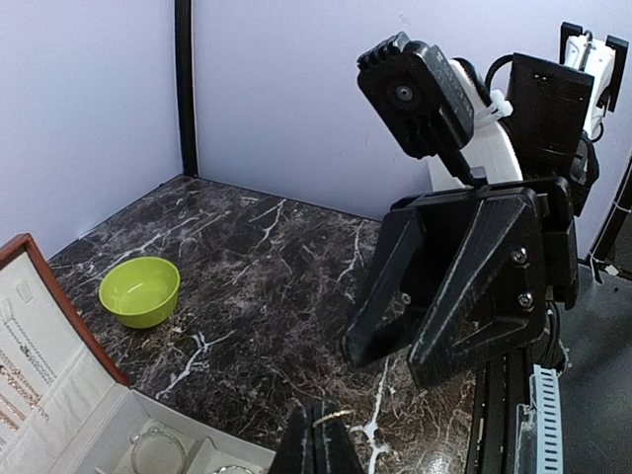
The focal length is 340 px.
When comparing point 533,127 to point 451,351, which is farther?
point 533,127

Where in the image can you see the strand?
[332,416]

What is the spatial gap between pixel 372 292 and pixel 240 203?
592 mm

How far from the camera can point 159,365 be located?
36.1cm

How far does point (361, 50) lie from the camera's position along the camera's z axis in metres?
0.574

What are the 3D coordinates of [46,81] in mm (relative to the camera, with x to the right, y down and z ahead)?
(-452, -272, 422)

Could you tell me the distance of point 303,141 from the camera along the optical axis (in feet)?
2.380

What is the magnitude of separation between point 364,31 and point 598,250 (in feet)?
2.218

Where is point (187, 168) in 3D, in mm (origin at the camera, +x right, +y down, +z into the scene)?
(-326, -189, 864)

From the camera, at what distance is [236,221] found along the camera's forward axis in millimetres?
635

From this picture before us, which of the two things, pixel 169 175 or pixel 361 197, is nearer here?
pixel 361 197

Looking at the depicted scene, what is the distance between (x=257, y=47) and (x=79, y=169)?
1.470ft

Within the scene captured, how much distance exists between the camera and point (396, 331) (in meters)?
0.145

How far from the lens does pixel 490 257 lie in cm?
10.8

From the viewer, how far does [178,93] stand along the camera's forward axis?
74.9cm

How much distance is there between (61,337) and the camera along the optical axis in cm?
22.6

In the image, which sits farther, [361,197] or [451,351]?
[361,197]

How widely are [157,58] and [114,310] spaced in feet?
1.923
